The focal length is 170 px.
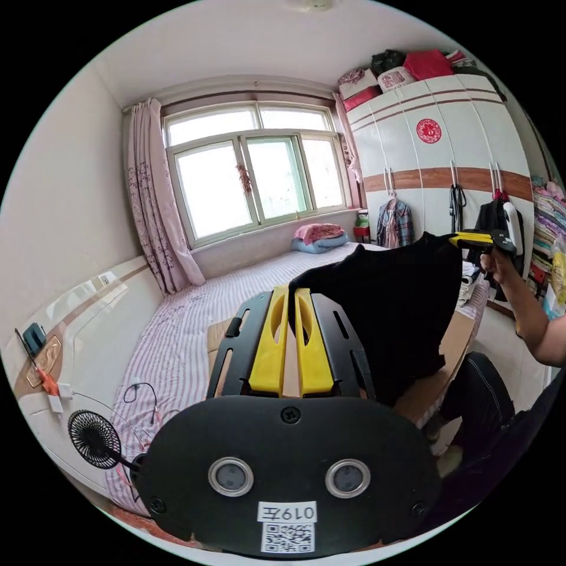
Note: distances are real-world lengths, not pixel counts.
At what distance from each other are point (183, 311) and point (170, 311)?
190 mm

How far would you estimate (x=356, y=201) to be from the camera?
10.796 feet

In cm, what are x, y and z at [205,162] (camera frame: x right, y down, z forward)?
(-138.2, -212.9, 217.5)

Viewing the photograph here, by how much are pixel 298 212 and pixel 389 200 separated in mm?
1731

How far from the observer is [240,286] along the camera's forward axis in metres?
1.947

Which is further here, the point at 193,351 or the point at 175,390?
the point at 193,351

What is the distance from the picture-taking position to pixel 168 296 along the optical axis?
6.561 feet

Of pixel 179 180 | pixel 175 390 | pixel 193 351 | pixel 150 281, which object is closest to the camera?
pixel 175 390

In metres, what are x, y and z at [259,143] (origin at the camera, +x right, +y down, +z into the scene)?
(-0.504, -2.696, 2.419)

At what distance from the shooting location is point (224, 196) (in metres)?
2.500

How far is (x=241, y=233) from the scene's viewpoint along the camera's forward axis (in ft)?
8.829

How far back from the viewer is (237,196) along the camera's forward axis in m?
2.585

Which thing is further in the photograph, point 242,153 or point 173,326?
point 242,153

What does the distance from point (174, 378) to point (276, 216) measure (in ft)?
9.692

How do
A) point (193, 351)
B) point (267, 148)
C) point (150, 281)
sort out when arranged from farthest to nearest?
point (267, 148) > point (150, 281) > point (193, 351)

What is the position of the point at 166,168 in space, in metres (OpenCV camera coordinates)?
(-1.638, -1.618, 1.561)

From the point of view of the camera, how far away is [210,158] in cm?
218.8

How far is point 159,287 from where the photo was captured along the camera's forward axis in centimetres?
194.2

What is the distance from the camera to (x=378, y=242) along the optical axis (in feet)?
8.858

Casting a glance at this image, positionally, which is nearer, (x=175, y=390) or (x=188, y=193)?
(x=175, y=390)

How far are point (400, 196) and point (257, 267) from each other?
2.679 m

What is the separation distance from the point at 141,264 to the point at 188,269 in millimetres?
687

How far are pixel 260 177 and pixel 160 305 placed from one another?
2663 millimetres
